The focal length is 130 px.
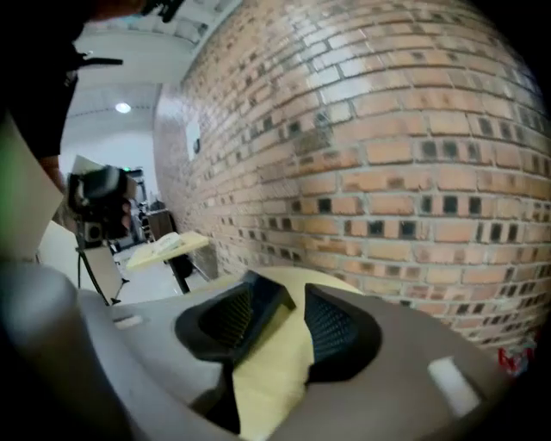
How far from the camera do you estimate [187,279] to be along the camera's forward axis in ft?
5.434

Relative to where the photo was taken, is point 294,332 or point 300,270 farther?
point 300,270

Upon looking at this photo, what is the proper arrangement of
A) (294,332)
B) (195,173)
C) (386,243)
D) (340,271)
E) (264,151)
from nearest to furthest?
(294,332), (386,243), (340,271), (264,151), (195,173)

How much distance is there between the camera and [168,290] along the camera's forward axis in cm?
136.4

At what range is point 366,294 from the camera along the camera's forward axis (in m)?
0.341

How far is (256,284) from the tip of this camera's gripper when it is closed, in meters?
0.195

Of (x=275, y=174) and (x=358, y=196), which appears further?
(x=275, y=174)

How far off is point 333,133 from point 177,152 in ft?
5.355

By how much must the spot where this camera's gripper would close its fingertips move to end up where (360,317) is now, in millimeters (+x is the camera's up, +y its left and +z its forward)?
(7, -47, -60)

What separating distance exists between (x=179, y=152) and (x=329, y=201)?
1574 mm

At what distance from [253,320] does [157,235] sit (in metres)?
2.836

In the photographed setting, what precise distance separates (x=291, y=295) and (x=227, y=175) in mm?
620

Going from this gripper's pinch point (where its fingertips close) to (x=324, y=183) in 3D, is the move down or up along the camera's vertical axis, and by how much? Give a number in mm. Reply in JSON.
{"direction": "up", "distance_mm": 162}

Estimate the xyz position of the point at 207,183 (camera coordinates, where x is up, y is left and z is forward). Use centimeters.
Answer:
(25.9, 47.2, 80.8)

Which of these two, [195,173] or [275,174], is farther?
[195,173]

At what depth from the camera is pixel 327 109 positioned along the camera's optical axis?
28.1cm

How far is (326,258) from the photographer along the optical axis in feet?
1.345

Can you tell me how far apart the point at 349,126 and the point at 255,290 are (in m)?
0.462

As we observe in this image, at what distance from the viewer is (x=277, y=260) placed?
564mm

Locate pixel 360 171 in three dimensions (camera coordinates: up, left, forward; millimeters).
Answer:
(125, -213, 286)

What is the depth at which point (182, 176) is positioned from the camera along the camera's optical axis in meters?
1.167

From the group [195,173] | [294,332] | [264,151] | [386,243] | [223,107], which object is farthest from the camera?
[195,173]

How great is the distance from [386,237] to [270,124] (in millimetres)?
511

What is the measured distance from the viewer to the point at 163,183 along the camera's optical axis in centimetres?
235.6

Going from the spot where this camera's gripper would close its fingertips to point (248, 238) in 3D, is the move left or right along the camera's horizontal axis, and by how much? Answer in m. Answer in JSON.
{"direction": "left", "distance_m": 0.141}

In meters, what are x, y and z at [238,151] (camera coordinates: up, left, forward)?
(0.321, 0.179, 0.542)

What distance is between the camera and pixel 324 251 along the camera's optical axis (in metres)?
0.410
